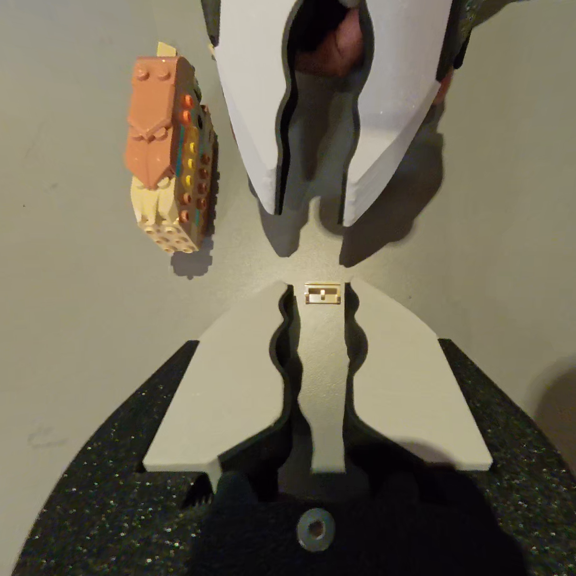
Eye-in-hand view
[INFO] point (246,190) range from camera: 17 cm
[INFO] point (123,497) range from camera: 6 cm
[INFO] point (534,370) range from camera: 13 cm
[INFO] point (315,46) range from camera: 15 cm
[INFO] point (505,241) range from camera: 15 cm
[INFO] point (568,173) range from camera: 16 cm
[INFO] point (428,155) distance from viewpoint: 17 cm
